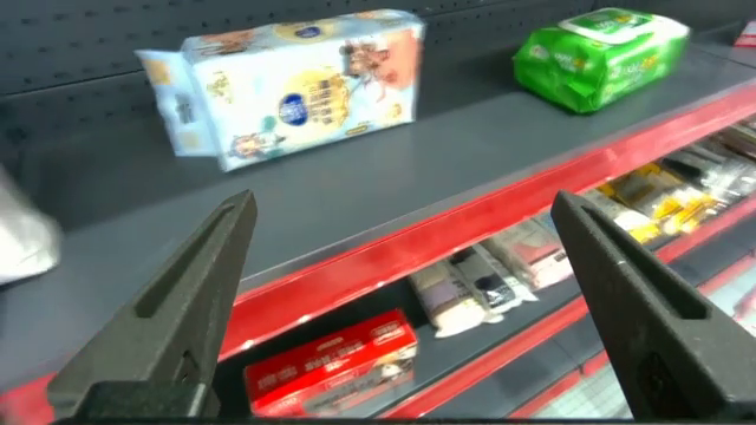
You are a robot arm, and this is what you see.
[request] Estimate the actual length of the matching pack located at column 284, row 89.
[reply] 26.4 cm
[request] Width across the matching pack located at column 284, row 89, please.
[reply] 11.7 cm
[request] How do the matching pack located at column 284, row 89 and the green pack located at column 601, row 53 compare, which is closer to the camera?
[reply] the matching pack
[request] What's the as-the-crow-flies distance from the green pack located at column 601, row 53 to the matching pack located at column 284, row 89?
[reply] 33.7 cm
